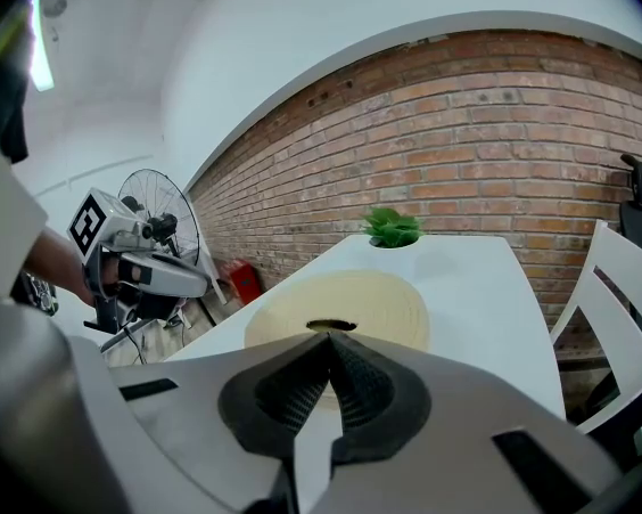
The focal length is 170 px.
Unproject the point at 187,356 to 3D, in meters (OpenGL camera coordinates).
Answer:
(-0.287, -0.213, -0.290)

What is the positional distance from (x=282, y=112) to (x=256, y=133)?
10.18 inches

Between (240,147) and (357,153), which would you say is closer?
(357,153)

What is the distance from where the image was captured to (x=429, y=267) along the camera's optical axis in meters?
0.39

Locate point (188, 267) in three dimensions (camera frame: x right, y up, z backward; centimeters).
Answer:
(-15.2, -1.3, -17.1)

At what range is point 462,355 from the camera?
175 mm

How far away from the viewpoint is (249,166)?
41.36 inches

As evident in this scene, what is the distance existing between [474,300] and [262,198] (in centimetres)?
118.8

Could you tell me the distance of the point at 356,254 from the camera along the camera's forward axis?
1.867 feet

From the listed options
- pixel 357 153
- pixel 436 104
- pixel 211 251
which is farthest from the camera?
pixel 211 251

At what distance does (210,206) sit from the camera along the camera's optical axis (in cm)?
176.8

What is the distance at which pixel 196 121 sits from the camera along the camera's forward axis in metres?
0.98

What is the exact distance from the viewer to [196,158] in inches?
47.68

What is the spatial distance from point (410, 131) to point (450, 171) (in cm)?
19.3

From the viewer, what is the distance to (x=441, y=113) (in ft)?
1.25

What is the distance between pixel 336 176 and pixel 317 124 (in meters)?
0.26

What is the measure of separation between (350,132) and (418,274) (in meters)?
0.59

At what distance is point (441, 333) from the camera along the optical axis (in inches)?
8.72

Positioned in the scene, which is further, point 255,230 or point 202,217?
point 202,217

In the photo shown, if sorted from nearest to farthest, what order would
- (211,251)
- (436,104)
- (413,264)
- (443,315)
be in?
1. (443,315)
2. (413,264)
3. (436,104)
4. (211,251)

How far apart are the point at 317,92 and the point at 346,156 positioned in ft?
1.09

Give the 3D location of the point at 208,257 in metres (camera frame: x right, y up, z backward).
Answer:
(-1.822, -0.009, -2.542)

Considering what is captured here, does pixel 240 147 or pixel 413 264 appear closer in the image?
pixel 413 264
